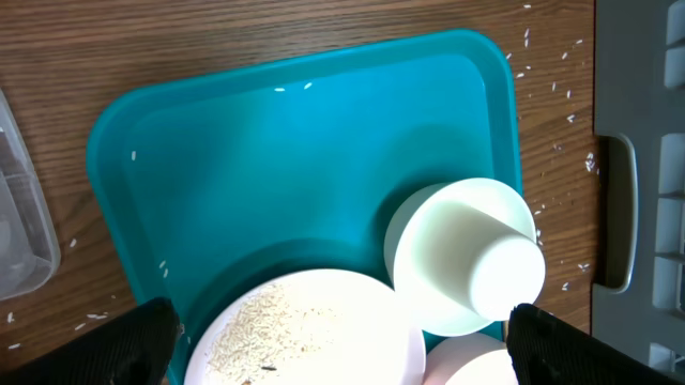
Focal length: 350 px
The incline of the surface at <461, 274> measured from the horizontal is 76 degrees.
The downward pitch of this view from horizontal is 72 degrees.
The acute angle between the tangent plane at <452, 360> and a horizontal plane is 80 degrees.
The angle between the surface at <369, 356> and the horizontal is 4 degrees.
